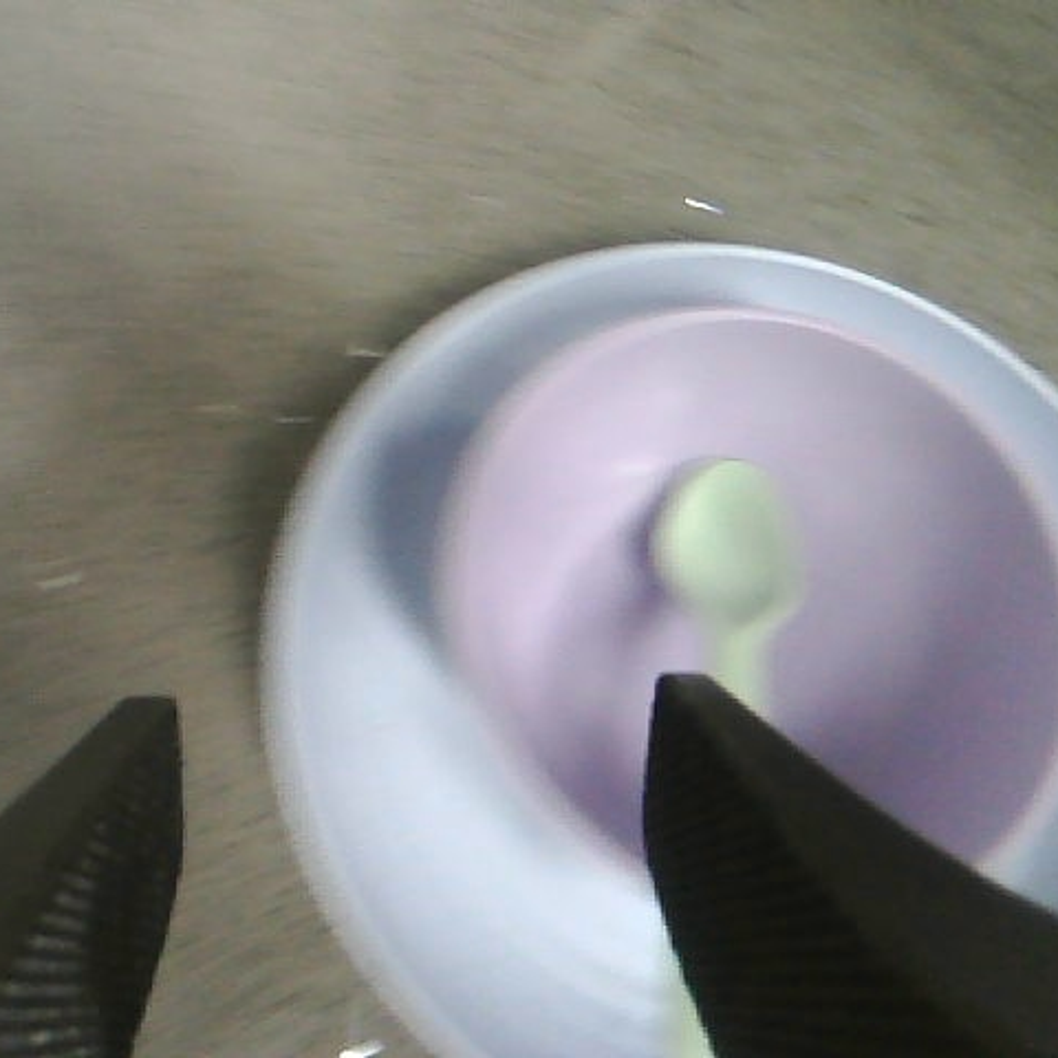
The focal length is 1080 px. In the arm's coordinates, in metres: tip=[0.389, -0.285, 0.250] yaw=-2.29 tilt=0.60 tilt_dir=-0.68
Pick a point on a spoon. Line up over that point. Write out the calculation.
Spoon: pixel (721, 541)
Going straight down, the gripper lands at: (411, 737)
Offset right in the image ≈ 0.081 m
Offset up in the image ≈ 0.051 m
Image right, in the arm's axes = (cos(yaw), sin(yaw)) = (cos(-2.29), sin(-2.29)) = (-0.659, -0.752)
Image up, in the arm's axes = (-sin(yaw), cos(yaw)) = (0.752, -0.659)
Move = offset right · image right + offset up · image up = 0.081 · (-0.659, -0.752) + 0.051 · (0.752, -0.659) = (-0.015, -0.095) m
Target = tip + move = (0.389, -0.285) + (-0.015, -0.095) = (0.374, -0.380) m
Distance to move = √((-0.015)² + (-0.095)²) = 0.096 m
Lined up to begin with (within 0.02 m)? 0.096 ≥ 0.02, so no
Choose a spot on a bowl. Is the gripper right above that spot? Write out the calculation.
Bowl: pixel (922, 671)
Going straight down, the gripper lands at: (411, 737)
Offset right in the image ≈ 0.126 m
Offset up in the image ≈ 0.017 m
Image right, in the arm's axes = (cos(yaw), sin(yaw)) = (cos(-2.29), sin(-2.29)) = (-0.659, -0.752)
Image up, in the arm's axes = (-sin(yaw), cos(yaw)) = (0.752, -0.659)
Move = offset right · image right + offset up · image up = 0.126 · (-0.659, -0.752) + 0.017 · (0.752, -0.659) = (-0.070, -0.106) m
Target = tip + move = (0.389, -0.285) + (-0.070, -0.106) = (0.319, -0.391) m
Distance to move = √((-0.070)² + (-0.106)²) = 0.127 m
Lined up (within 0.02 m)? 0.127 ≥ 0.02, so no
